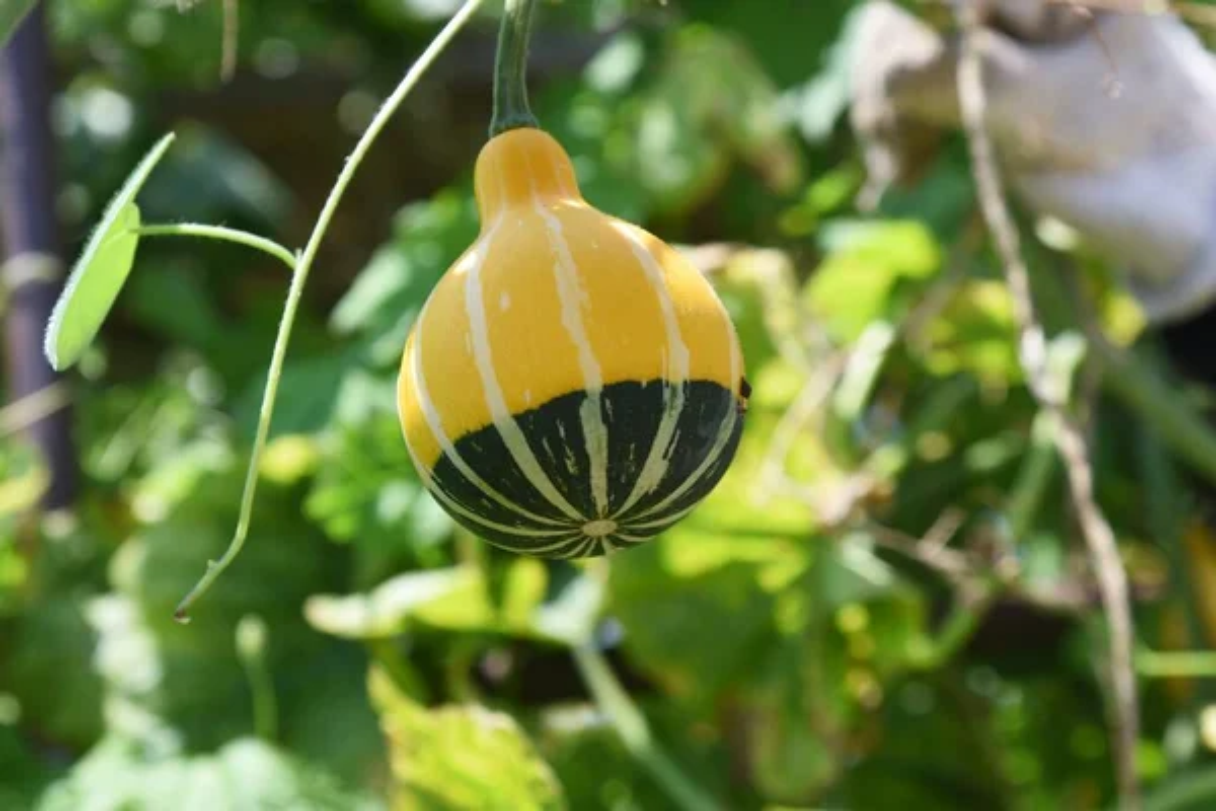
Would a ruler show the ornamental gourd at <568, 372> as wider than 17 cm? Answer yes or no.
=> No.
What's the physical length of the round green leaf at <100, 270>?
=> Approximately 6.0 cm.
